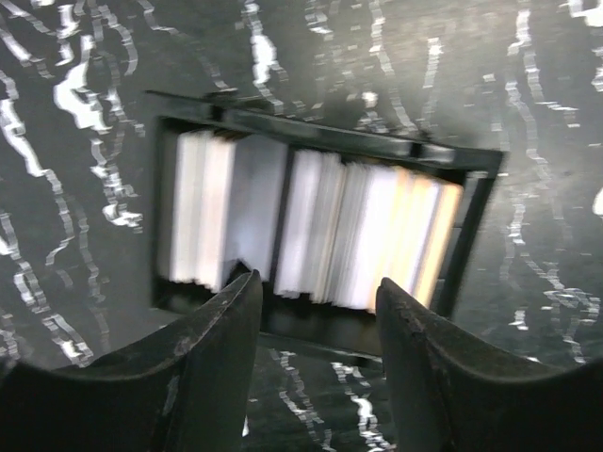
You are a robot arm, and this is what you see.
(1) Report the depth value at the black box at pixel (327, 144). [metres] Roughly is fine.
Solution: Around 0.18 metres.
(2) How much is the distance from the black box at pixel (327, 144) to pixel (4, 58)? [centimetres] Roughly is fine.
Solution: Around 23 centimetres.
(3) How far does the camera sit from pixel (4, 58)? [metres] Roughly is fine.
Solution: Around 0.27 metres.
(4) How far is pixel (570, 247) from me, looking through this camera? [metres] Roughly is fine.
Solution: Around 0.25 metres.
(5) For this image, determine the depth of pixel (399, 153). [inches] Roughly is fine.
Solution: Around 7 inches.
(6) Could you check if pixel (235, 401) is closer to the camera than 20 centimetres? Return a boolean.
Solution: True
